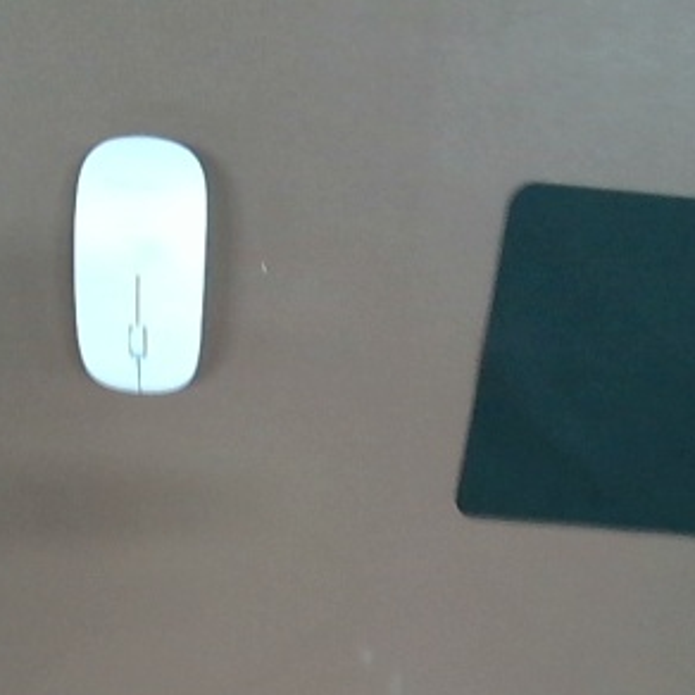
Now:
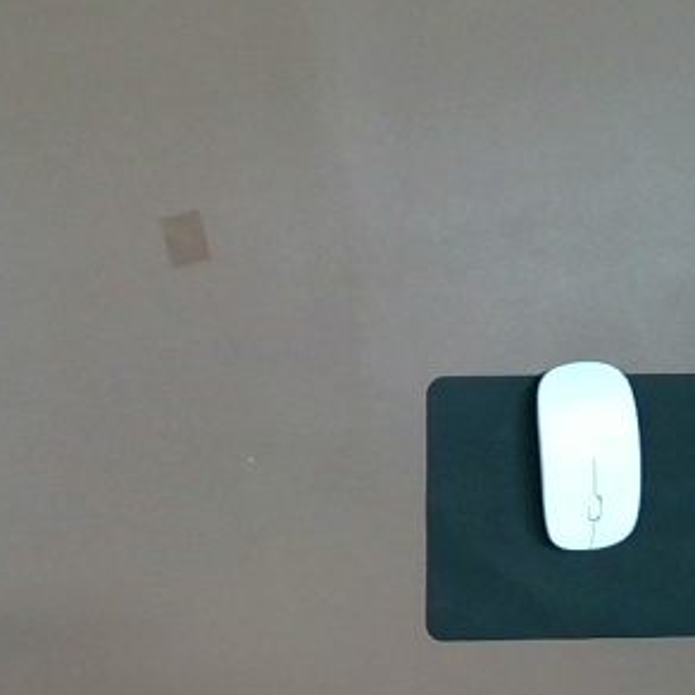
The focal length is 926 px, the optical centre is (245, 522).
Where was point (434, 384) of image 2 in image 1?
[523, 191]
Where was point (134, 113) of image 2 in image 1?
out of view
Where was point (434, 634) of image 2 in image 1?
[463, 507]
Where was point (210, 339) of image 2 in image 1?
[225, 90]
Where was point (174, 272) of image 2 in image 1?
out of view
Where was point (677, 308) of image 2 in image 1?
out of view
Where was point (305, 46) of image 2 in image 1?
out of view
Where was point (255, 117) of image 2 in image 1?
out of view
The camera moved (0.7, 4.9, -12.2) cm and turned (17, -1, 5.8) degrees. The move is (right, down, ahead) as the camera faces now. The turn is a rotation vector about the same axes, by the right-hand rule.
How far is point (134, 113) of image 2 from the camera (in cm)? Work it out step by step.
Same point in image 1: out of view, so can't triangulate
Depth by eye: about 54.1 cm
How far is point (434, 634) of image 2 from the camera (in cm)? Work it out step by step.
Same point in image 1: (463, 507)
Lens distortion: small
Corrected for the turn = (463, 507) rotated by (-17, 1, -5.8) degrees = (500, 765)
Shift in y = 765 - 634 = 131 px
Pixels from centre = 765 - 522 = 243 px
Depth = (focal length * move down - pixels from centre * move ahead) / shift = (926 * 4.9 - 243 * (-12.2)) / 131 = (4537.4 - (-2964.6)) / 131 = 7502 / 131 = 57.3 cm
